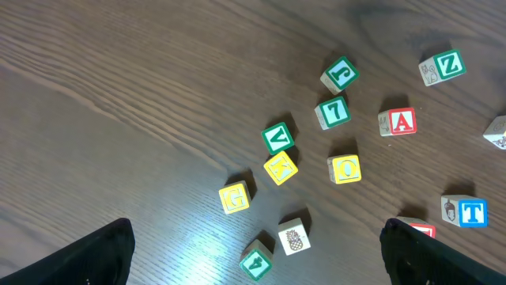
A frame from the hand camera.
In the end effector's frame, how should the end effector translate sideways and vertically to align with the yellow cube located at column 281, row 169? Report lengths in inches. right by 1.2 inches, down by 3.5 inches
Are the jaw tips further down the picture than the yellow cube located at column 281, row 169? yes
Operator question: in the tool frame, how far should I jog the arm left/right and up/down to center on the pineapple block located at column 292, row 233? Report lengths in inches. right by 1.8 inches, down by 6.0 inches
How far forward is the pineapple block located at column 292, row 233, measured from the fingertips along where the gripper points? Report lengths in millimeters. 149 millimeters
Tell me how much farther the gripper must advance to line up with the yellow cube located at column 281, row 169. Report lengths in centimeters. 18.4 centimeters
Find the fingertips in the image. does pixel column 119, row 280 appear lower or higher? lower
